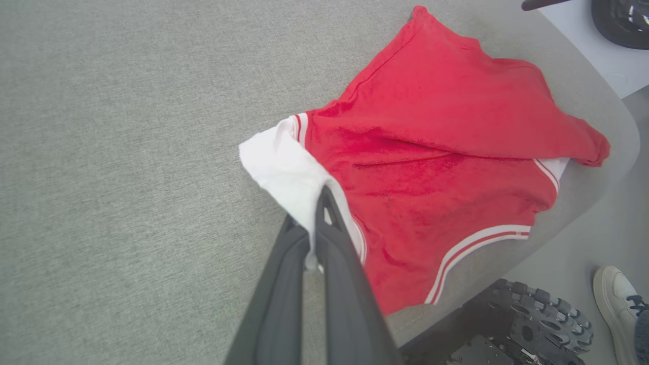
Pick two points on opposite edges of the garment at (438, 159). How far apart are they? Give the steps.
Real span ≈ 23.4 cm
Opposite edges: (362, 70), (506, 239)
Span in pixels = √((506 - 362)² + (239 - 70)²) = 222 px
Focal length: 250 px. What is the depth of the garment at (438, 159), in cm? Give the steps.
Depth = focal length × real span / span in pixels = 250 × 23.4 / 222 = 26.4 cm
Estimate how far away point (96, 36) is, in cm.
23.8
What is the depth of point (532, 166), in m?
0.282
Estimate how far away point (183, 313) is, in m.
0.167
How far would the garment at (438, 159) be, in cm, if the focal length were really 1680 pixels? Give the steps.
Depth = focal length × real span / span in pixels = 1680 × 23.4 / 222 = 177.1 cm
